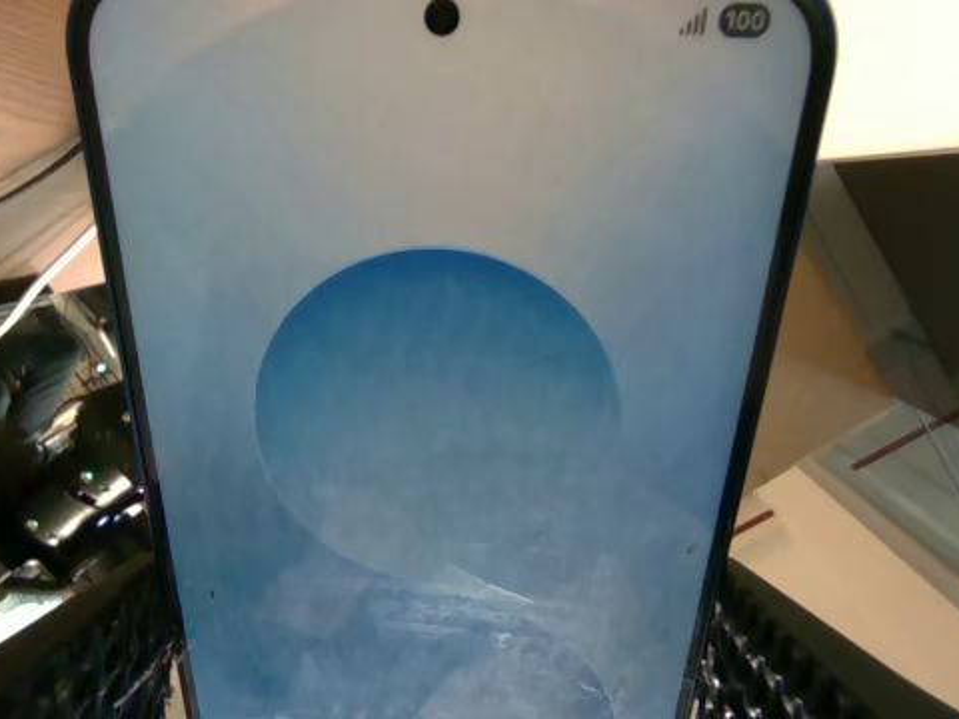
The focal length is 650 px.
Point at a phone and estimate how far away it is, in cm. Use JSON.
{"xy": [452, 198], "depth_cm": 7.1}
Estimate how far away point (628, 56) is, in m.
0.066
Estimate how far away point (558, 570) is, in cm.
8.7
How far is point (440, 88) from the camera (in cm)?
6.8
